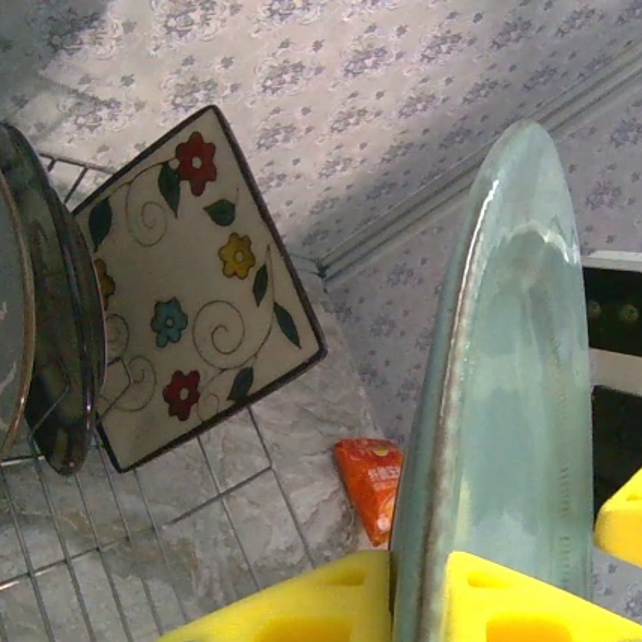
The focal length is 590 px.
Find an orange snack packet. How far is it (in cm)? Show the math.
Pixel: (370, 462)
Edge pixels: (368, 439), (368, 537)
Size in pixels = 537 - 439 = 98 px
Physical size ≈ 12.7 cm
Distance from the camera = focal length × physical size / size in pixels = 590 × 12.7 / 98 = 76.5 cm
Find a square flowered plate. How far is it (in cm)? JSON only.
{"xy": [212, 324], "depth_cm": 44.1}
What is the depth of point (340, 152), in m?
0.73
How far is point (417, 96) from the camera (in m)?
0.69
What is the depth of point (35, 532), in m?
0.42
